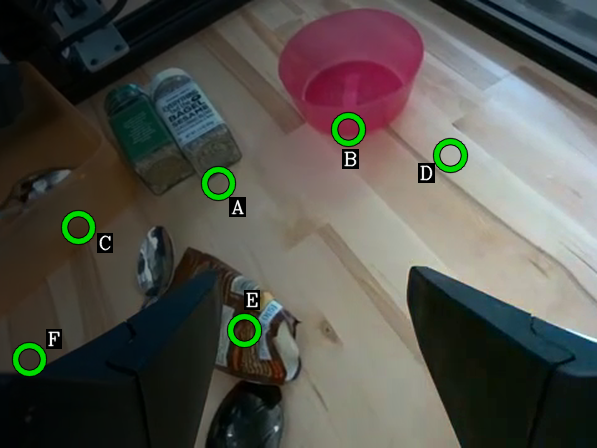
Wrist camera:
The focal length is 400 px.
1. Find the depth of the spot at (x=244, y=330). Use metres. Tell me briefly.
It's roughly 0.258 m from the lens.
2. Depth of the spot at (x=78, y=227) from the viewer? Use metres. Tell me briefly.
Roughly 0.335 m.
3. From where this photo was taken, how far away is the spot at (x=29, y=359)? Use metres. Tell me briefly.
Around 0.304 m.
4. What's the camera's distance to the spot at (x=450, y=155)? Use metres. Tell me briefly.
Around 0.321 m.
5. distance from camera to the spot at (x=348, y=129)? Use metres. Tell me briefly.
It's 0.338 m away.
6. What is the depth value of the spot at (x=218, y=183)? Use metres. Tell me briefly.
About 0.352 m.
